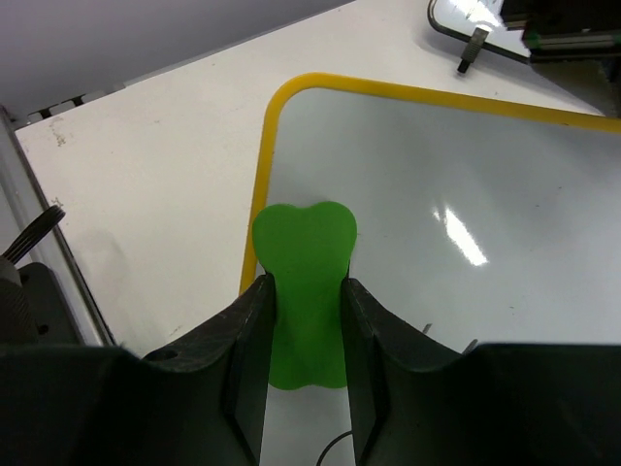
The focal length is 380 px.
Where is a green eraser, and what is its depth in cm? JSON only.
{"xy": [303, 245], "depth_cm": 14.0}
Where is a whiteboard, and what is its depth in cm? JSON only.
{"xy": [456, 18], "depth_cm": 36.8}
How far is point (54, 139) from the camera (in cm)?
31.1
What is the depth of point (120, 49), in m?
0.374
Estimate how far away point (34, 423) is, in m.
0.031
